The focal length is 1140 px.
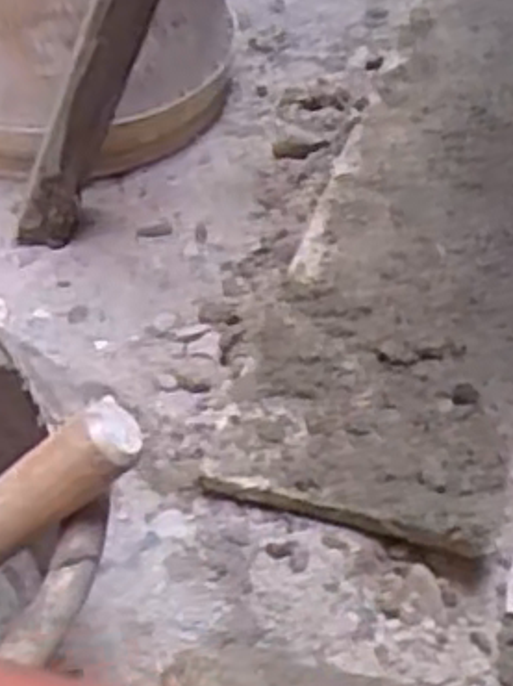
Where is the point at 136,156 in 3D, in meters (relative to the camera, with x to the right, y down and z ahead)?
(-0.100, -0.155, 0.940)

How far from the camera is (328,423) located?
0.713m

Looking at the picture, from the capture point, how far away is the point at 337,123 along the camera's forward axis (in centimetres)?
94.4

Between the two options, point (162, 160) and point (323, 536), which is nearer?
point (323, 536)

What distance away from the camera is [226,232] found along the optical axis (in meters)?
0.869

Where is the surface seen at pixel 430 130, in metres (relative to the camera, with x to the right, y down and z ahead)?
(0.142, -0.173, 0.927)

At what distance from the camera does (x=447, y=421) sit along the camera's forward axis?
715 mm

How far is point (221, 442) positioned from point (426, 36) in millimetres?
499

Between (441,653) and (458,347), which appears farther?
(458,347)

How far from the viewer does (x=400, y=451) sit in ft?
2.289

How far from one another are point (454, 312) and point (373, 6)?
0.455 metres

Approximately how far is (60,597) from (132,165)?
0.523m

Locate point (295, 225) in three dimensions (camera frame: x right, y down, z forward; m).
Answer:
(0.029, -0.088, 0.849)

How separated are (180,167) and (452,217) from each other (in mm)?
236

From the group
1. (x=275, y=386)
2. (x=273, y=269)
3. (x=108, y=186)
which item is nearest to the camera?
(x=275, y=386)

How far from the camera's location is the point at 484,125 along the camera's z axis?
924 mm

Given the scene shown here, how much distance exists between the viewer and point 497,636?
2.216ft

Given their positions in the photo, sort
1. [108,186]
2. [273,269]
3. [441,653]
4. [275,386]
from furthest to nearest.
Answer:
1. [108,186]
2. [273,269]
3. [275,386]
4. [441,653]

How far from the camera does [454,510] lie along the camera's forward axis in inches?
26.25

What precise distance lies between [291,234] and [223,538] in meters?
0.256

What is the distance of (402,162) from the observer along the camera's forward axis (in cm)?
89.7

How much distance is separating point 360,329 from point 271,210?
161mm

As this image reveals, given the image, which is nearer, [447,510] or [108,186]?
[447,510]
